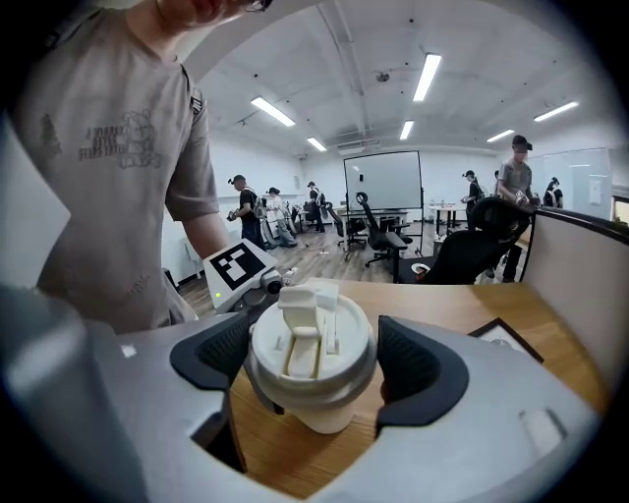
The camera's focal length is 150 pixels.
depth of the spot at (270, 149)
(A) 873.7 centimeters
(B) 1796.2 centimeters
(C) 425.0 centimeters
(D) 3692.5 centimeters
C
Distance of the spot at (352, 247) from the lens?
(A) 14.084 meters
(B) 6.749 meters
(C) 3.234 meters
C
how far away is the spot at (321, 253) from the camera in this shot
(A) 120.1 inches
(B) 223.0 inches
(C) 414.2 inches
A
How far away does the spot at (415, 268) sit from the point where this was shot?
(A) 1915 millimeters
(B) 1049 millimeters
B
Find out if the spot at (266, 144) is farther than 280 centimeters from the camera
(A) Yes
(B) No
A
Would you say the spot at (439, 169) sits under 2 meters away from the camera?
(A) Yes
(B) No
B
